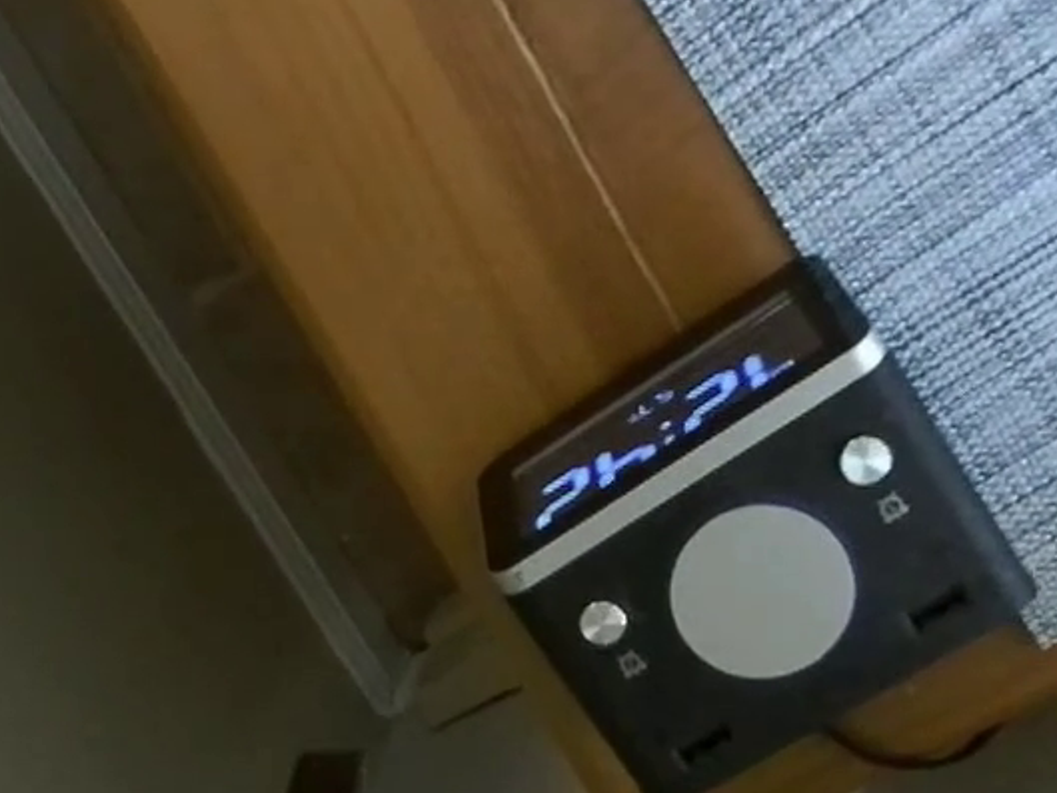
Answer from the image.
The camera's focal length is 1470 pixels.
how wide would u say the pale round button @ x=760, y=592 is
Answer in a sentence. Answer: A gripper closing on the pale round button @ x=760, y=592 needs an opening of about 3.9 centimeters.
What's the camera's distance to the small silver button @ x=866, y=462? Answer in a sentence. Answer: The camera is separated from the small silver button @ x=866, y=462 by 30.4 centimeters.
